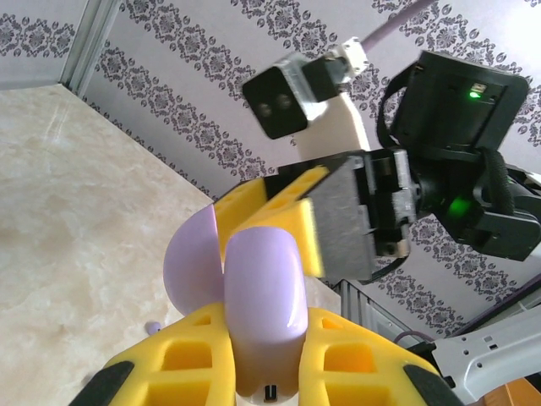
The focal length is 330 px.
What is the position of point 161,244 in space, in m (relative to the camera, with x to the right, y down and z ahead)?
(-0.153, 0.058, 0.493)

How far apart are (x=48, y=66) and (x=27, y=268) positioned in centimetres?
46.2

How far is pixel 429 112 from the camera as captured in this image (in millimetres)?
212

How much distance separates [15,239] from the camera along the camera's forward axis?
0.36 m

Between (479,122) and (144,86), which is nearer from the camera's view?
(479,122)

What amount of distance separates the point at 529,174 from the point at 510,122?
9.3 centimetres

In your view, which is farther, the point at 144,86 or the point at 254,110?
the point at 144,86

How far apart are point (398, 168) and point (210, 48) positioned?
55.7cm

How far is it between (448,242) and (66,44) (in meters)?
0.84

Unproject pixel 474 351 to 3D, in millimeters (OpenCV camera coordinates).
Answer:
(248, 172, 388)

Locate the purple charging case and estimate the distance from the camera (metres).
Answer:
(262, 288), 0.076 metres

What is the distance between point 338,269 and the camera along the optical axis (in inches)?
6.00

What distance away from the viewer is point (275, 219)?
0.464 feet

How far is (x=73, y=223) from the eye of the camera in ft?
1.40

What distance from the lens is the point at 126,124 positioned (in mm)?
720

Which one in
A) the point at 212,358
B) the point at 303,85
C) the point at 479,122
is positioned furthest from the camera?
the point at 479,122

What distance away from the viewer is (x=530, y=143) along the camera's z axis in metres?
0.57

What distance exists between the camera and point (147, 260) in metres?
0.46
